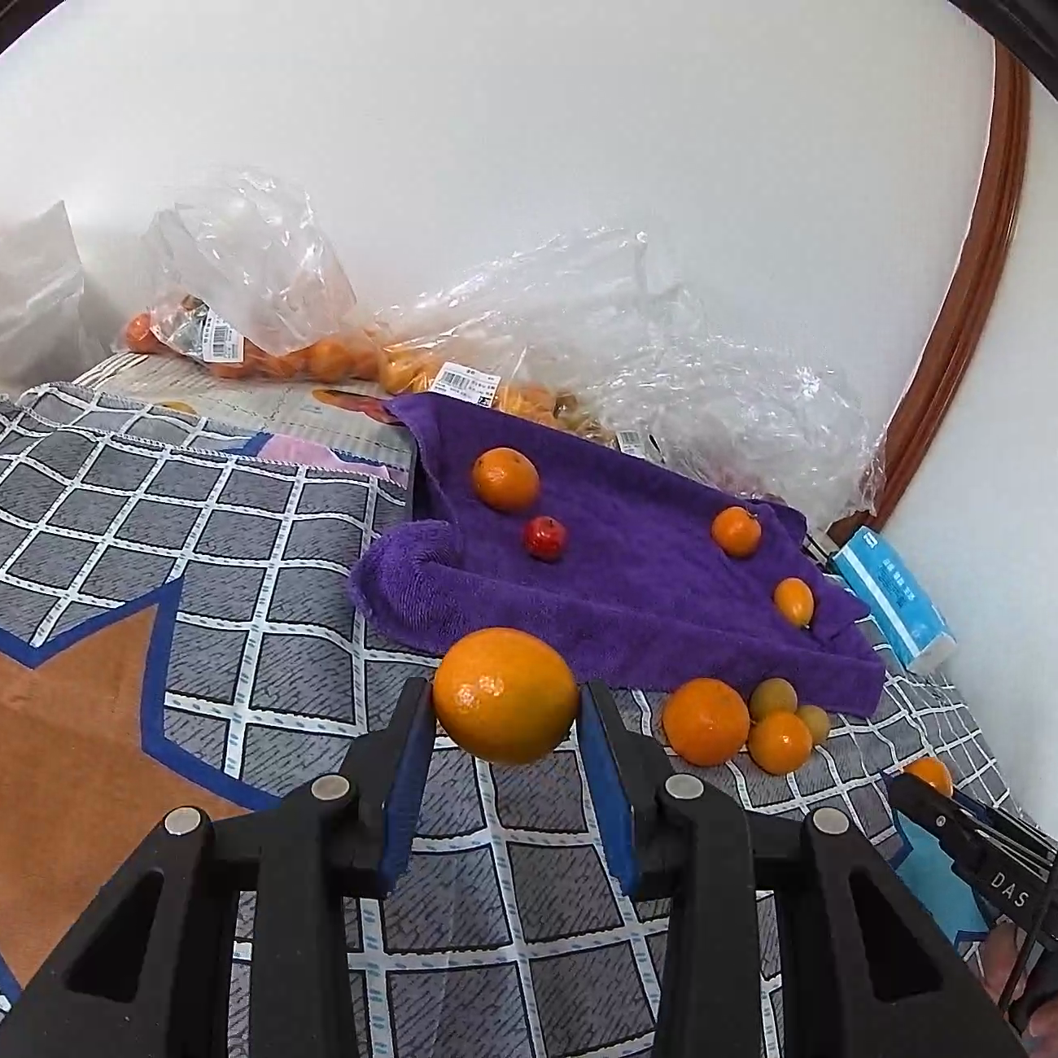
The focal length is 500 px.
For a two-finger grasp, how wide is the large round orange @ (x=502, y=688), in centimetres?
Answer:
Maybe 3.3 cm.
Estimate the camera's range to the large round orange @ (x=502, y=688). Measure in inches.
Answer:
About 4.1 in.
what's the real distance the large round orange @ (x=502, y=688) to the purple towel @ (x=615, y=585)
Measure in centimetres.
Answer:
19.3 cm or so.
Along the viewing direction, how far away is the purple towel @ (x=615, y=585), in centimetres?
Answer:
The camera is 28.5 cm from the purple towel @ (x=615, y=585).
